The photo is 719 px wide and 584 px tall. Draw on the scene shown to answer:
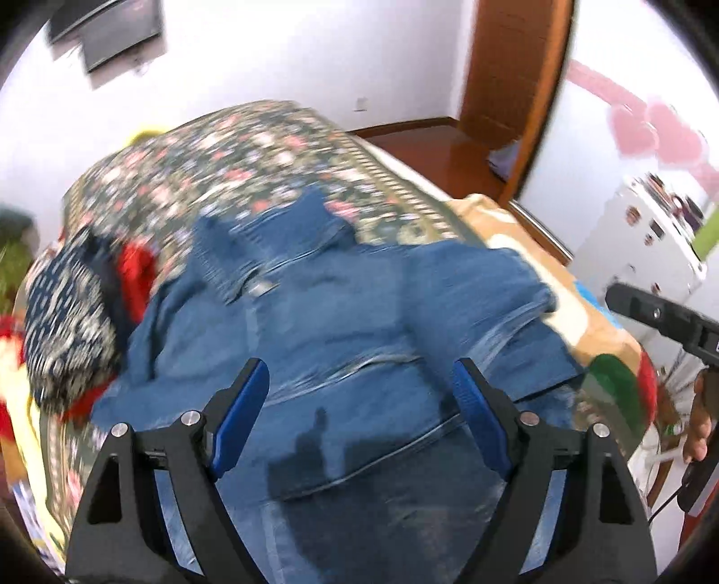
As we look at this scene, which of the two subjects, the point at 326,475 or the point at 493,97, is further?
the point at 493,97

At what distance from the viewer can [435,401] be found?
19.3cm

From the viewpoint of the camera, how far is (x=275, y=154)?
47.3cm

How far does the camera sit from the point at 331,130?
0.57 metres

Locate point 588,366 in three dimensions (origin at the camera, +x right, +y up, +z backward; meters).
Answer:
(0.255, -0.085, -0.223)

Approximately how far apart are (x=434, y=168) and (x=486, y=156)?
49.7 centimetres

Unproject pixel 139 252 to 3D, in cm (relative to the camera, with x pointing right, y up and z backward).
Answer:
(-32.1, 5.6, -30.5)

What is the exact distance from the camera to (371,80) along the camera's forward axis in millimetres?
1317

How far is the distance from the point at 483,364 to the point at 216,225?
30.0cm

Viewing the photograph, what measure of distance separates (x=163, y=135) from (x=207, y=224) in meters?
0.53

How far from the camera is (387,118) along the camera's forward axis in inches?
63.00

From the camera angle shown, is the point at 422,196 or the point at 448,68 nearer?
the point at 422,196

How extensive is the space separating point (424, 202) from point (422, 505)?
0.38 m

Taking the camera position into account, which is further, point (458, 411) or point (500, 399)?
point (458, 411)

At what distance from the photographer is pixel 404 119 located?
1669 millimetres

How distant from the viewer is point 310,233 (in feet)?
0.99

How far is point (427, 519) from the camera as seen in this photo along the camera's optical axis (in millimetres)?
123

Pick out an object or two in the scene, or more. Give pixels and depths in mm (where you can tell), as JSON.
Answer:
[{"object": "blue denim jacket", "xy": [341, 324], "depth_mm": 253}, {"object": "wooden door", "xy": [508, 68]}, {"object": "white cabinet", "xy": [647, 234]}, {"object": "floral bedspread", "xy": [251, 148], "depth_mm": 456}]
